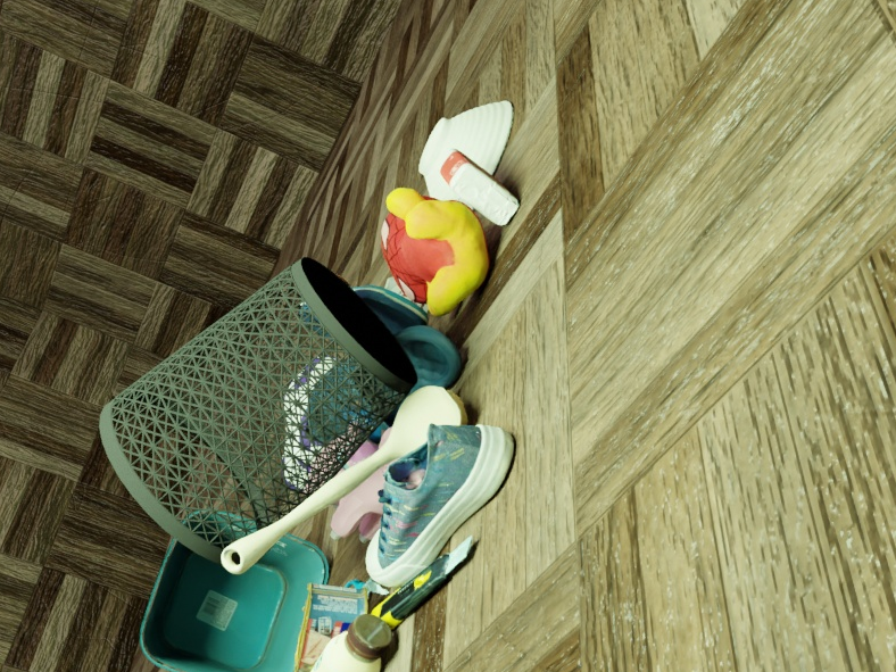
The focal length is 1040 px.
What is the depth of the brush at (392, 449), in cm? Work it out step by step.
Edges: (218, 559), (457, 396)
Physical size across the view ~ 26.7 cm
Apparent size = sqrt((457 - 218)**2 + (559 - 396)**2) = 289 px
Depth = focal length * physical size / apparent size = 1040 * 26.7 / 289 = 96.1 cm
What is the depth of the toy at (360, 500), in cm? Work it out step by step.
Edges: (368, 440), (353, 534)
Physical size across the view ~ 9.9 cm
Apparent size = sqrt((368 - 353)**2 + (534 - 440)**2) = 95 px
Depth = focal length * physical size / apparent size = 1040 * 9.9 / 95 = 108.4 cm
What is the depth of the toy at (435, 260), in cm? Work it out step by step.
Edges: (435, 198), (435, 316)
Physical size across the view ~ 13.4 cm
Apparent size = 316 - 198 = 118 px
Depth = focal length * physical size / apparent size = 1040 * 13.4 / 118 = 118.1 cm
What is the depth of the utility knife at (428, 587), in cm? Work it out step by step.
Edges: (382, 619), (472, 536)
Physical size across the view ~ 11.0 cm
Apparent size = sqrt((472 - 382)**2 + (619 - 536)**2) = 122 px
Depth = focal length * physical size / apparent size = 1040 * 11.0 / 122 = 93.8 cm
